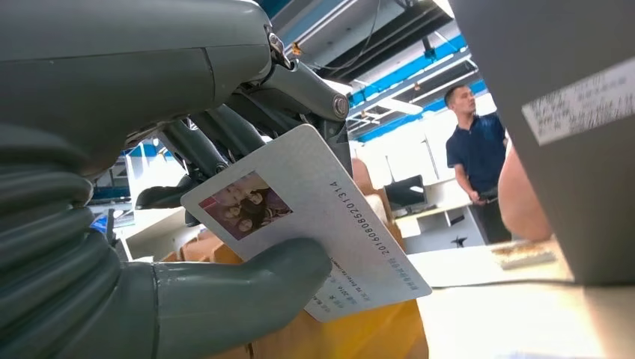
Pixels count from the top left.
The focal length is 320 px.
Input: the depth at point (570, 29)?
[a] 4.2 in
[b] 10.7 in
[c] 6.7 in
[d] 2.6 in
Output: c
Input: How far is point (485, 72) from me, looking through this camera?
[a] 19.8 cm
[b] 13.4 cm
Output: a
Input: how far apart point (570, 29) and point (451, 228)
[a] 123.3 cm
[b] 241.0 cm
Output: b
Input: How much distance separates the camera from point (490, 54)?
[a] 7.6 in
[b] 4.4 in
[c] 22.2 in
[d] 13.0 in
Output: a
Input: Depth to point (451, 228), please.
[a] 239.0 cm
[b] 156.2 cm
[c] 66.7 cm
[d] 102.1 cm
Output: a
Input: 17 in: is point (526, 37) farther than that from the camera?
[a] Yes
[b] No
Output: b
